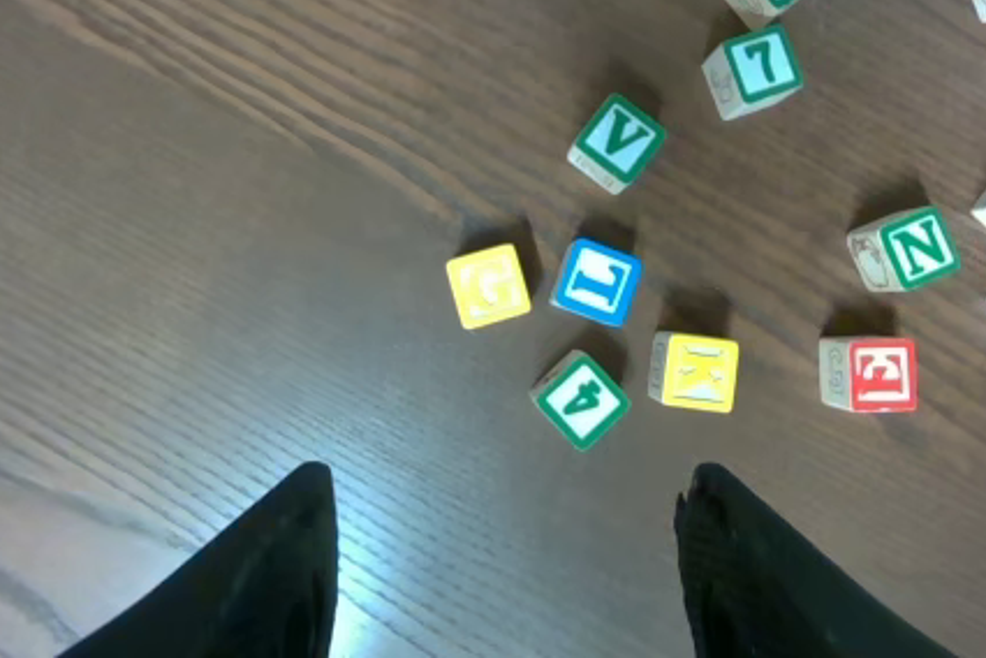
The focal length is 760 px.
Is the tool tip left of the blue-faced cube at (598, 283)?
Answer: yes
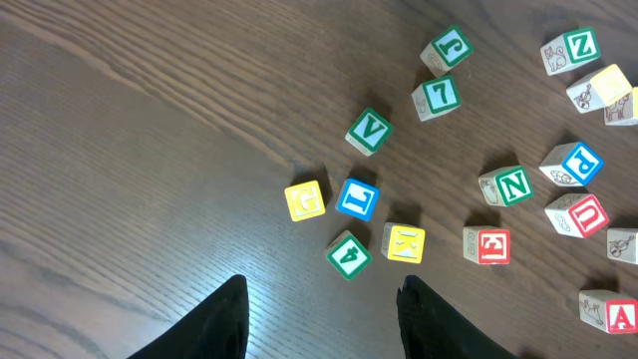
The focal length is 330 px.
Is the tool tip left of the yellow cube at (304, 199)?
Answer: no
